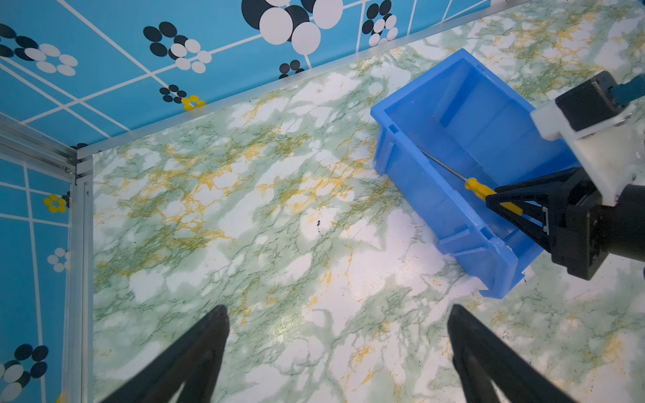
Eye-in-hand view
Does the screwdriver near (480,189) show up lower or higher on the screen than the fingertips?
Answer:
Higher
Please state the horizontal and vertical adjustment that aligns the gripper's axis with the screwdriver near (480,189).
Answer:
193 millimetres to the right, 43 millimetres down
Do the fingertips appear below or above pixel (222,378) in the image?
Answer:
Above
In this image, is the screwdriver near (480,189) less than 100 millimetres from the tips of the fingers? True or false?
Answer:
False
